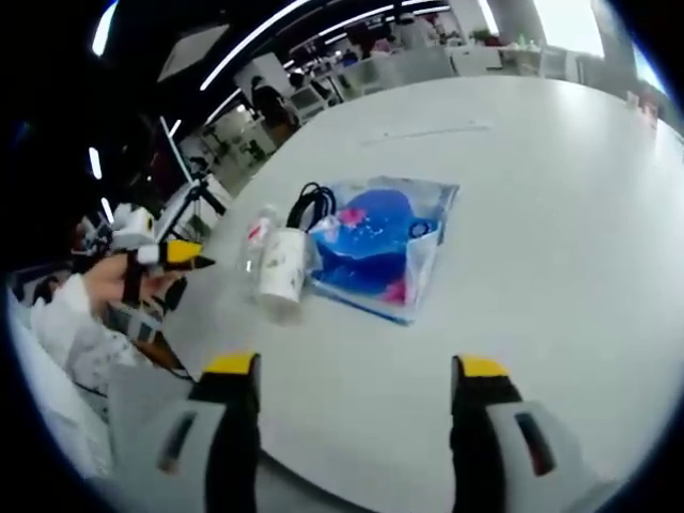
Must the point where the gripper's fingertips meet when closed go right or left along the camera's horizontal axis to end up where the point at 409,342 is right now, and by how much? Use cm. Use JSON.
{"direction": "right", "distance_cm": 4.1}

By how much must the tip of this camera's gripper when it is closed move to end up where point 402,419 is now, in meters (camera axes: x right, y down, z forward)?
(0.030, 0.075, 0.018)

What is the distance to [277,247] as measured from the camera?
0.820ft

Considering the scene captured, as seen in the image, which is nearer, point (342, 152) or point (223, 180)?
point (342, 152)

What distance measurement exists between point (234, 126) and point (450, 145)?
598.5 centimetres

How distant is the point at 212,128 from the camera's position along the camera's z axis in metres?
4.201

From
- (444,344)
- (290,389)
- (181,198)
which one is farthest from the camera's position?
(181,198)

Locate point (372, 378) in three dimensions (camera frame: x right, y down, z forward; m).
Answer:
(0.019, 0.106, 0.179)

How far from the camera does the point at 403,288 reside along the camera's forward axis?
20.8 centimetres

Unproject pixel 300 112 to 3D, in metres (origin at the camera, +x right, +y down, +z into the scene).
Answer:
(-0.675, -1.970, 2.481)

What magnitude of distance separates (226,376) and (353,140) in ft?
1.859

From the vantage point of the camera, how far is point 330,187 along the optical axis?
352mm

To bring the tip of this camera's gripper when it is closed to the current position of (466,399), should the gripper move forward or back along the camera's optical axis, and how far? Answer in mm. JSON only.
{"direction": "back", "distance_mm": 62}

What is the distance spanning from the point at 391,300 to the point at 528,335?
0.135 metres

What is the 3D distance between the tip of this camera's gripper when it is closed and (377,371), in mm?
71

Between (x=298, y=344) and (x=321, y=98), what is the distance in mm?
2937

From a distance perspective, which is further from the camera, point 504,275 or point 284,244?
point 284,244

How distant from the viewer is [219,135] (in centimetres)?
431.9

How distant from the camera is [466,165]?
0.939 feet

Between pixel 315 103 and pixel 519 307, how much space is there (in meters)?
3.034

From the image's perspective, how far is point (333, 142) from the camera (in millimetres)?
569

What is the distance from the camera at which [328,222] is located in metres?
0.272

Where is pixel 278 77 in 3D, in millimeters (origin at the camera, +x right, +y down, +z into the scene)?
(-1794, -4492, 3934)

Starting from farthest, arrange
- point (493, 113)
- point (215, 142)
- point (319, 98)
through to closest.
point (215, 142) → point (319, 98) → point (493, 113)

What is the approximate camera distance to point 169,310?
46.3 cm

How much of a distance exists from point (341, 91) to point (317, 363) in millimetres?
4038

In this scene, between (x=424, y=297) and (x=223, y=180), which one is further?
(x=223, y=180)
